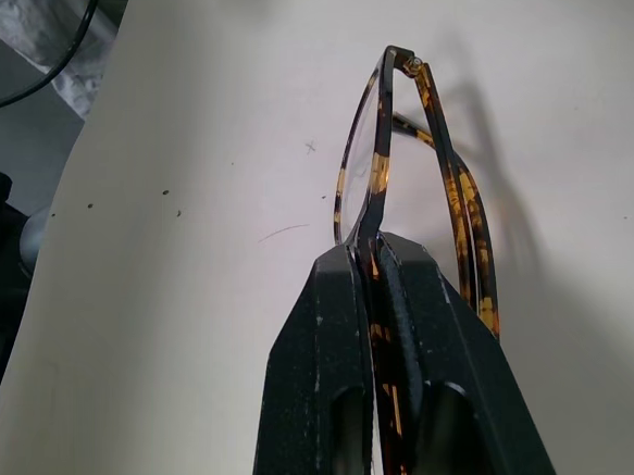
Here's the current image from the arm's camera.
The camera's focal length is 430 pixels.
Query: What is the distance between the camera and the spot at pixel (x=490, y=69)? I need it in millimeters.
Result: Around 135mm
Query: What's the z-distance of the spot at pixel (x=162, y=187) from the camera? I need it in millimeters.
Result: Around 165mm
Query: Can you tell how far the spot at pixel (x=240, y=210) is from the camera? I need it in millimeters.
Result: Around 147mm
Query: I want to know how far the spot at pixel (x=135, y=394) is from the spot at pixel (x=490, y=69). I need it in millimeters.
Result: Around 149mm
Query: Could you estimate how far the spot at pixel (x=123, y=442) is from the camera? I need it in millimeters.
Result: Around 121mm
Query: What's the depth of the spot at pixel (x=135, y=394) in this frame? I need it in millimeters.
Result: Around 127mm
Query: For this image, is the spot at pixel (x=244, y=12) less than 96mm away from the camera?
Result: Nope
